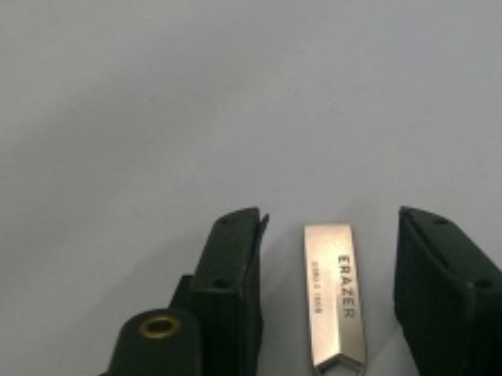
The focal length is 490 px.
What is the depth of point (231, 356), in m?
0.073
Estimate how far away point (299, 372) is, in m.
0.106
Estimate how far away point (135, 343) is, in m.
0.064
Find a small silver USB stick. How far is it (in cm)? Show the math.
Location: (335, 307)
Opposite edges: (309, 308), (360, 304)
Apparent size = √((360 - 309)² + (308 - 304)²) = 51 px
Real size ≈ 1.2 cm
Distance = focal length × real size / apparent size = 490 × 1.2 / 51 = 11.5 cm
